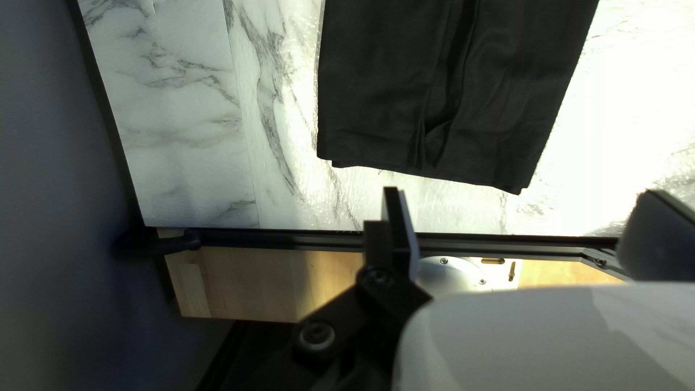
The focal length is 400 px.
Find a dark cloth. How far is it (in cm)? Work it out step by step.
Pixel: (445, 71)
Edge pixels: (318, 94), (562, 97)
Span in pixels = sqrt((562 - 318)^2 + (97 - 94)^2) = 244 px
Physical span: about 23.7 cm
Distance from the camera = focal length * physical span / span in pixels = 400 * 23.7 / 244 = 38.9 cm
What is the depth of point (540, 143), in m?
0.398
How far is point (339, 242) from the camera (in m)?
0.485
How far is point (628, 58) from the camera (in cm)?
36.9
